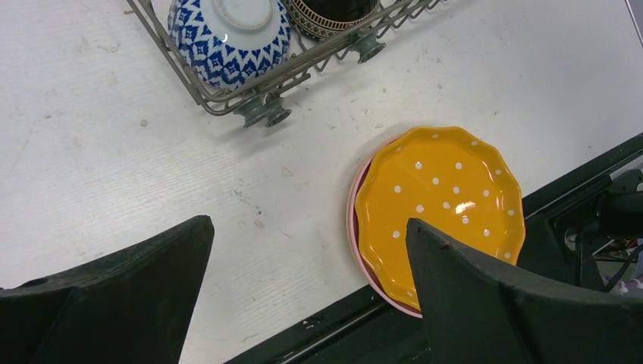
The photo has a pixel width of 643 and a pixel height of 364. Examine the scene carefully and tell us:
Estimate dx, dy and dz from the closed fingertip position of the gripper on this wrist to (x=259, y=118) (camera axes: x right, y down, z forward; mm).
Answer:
(-44, -72, 120)

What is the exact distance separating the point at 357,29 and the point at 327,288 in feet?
0.825

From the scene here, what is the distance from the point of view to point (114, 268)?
86 mm

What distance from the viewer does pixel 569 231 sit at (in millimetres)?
444

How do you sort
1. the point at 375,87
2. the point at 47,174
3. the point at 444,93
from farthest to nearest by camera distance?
1. the point at 444,93
2. the point at 375,87
3. the point at 47,174

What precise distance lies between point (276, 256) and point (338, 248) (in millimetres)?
67

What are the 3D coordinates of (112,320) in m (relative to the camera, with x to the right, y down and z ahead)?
(-0.050, 0.033, 0.079)

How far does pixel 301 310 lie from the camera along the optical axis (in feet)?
1.100

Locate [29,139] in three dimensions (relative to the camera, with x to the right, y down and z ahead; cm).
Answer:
(-25.1, -4.0, 28.0)

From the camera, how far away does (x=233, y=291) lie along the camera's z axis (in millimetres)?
318

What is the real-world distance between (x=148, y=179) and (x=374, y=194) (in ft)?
0.721

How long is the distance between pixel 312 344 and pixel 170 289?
266 millimetres

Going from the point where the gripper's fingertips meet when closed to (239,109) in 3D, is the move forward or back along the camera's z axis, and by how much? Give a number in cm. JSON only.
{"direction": "forward", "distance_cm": 10.9}

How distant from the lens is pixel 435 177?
35.6cm

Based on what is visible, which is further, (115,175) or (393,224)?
(393,224)

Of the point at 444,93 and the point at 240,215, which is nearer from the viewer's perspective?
the point at 240,215

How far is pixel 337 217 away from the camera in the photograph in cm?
35.5

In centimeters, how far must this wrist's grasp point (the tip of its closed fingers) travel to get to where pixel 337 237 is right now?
20.8

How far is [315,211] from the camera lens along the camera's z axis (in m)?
0.348

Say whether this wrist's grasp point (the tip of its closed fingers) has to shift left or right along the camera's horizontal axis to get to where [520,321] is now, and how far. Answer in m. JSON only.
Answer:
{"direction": "right", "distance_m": 0.044}

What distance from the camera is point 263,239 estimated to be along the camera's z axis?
0.330 m

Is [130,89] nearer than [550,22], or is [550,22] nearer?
[130,89]

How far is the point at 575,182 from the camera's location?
463 millimetres

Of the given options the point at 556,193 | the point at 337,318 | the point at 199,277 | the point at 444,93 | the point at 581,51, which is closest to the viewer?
the point at 199,277

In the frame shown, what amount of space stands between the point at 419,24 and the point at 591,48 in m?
0.303

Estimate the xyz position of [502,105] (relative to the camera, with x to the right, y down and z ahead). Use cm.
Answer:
(24.4, -10.8, 43.5)

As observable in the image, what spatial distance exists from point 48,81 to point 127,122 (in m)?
0.072
